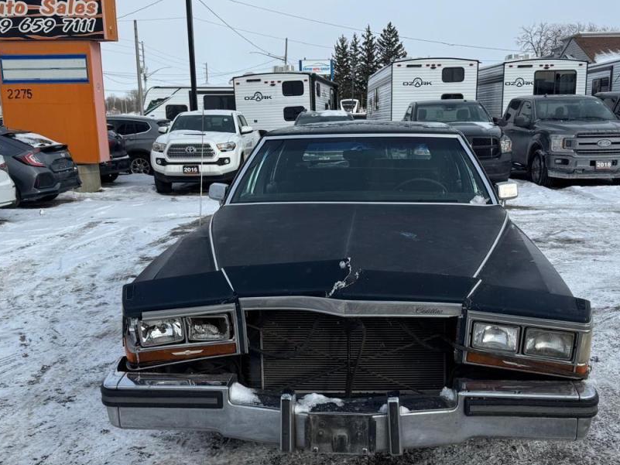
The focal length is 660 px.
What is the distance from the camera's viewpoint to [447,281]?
2.68 meters

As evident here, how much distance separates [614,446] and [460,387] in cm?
120

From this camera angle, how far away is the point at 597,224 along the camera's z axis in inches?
362

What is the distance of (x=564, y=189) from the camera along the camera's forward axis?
12791 millimetres

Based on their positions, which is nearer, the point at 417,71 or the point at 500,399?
the point at 500,399

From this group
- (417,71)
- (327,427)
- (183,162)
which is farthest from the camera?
(417,71)

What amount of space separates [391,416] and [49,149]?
35.8ft

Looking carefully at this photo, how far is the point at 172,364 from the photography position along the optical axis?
2819mm

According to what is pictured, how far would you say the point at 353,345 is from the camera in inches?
110

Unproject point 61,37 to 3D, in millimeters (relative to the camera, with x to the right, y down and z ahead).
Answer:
(-5306, -4155, 14386)

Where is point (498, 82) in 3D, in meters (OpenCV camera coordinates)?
(5.86, -4.66, 20.53)

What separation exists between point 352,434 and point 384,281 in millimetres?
618

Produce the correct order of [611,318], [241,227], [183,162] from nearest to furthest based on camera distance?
[241,227]
[611,318]
[183,162]

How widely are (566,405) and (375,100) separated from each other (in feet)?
74.2

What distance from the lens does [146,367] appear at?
2.81m

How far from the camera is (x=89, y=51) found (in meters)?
14.4

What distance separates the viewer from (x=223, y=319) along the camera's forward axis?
2734 millimetres

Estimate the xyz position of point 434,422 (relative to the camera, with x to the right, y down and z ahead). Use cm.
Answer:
(48, 74, 250)

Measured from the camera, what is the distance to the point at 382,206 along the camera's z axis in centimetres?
396

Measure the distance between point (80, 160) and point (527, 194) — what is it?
942 centimetres

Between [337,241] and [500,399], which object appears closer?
[500,399]

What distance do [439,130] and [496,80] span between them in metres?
17.2

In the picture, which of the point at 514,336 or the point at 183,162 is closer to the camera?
the point at 514,336
